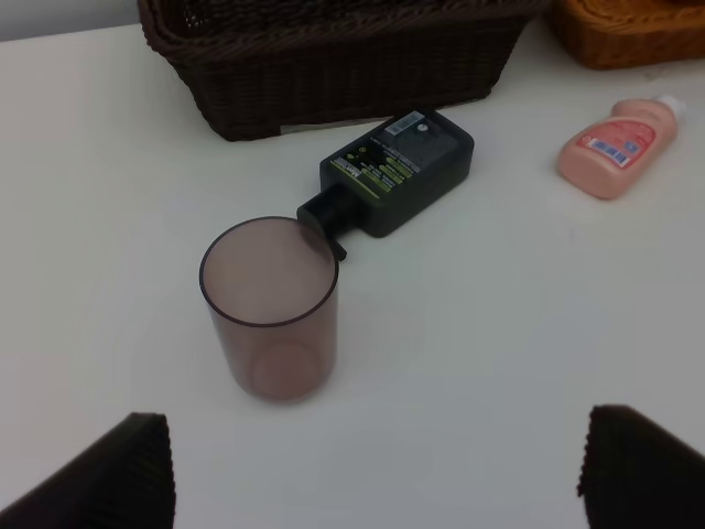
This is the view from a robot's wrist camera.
Prompt: How much reach is still needed along the approach axis to get level with the mauve cup at pixel <270, 303>? [centimeters] No need to be exact.
Response: 25 centimeters

Prompt: Do you need to move left to be aligned with the pink bottle at pixel <611, 149>? (Y/N)
Response: N

Prompt: The dark bottle at pixel <391, 170> sideways from the fingers: how far? [centimeters] No need to be exact.
Response: right 2 centimeters

Prompt: Sideways, where's the mauve cup at pixel <270, 303> compared to the fingertips? [centimeters] No need to be exact.
Response: left 5 centimeters

Prompt: How far from the camera would you say the dark bottle at pixel <391, 170> is? [centimeters] No need to be exact.
Response: 46 centimeters

